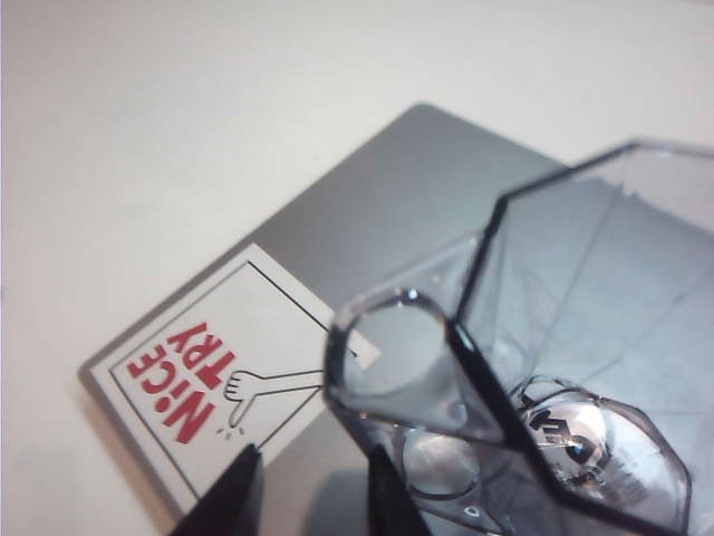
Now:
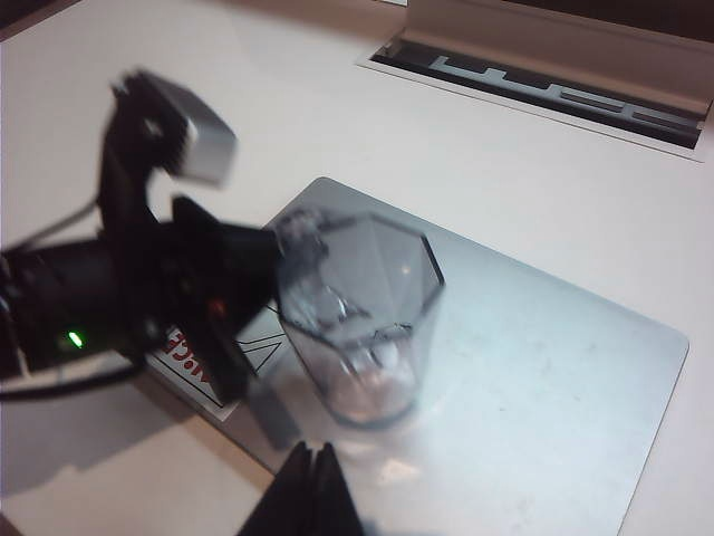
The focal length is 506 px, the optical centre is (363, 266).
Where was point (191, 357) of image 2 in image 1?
[169, 391]
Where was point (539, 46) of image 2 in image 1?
out of view
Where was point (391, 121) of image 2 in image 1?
[537, 29]
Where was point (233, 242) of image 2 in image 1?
moved
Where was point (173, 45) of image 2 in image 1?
out of view
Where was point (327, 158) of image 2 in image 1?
[433, 80]
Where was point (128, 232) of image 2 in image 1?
moved
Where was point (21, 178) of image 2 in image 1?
[31, 99]
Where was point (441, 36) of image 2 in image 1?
out of view
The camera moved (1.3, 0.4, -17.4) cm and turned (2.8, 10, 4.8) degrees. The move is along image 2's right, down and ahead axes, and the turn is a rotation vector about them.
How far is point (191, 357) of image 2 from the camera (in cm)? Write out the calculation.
Match in image 1: (169, 391)
Lens distortion: small
Without the rotation = (169, 391) rotated by (-2.8, -10, -4.8) degrees = (69, 451)
Parallax in x = 69 − 191 = -122 px
Pixels from centre = 69 − 363 = -294 px
Depth = (focal length × move right − pixels from centre × move ahead) / parallax = (506 × 1.3 − (-294) × (-17.4)) / (-122) = (657.8 − 5115.6) / (-122) = -4457.8 / (-122) = 36.5 cm
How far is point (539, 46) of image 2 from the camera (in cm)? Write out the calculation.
Match in image 1: out of view, so can't triangulate
Depth by eye ≈ 59.5 cm
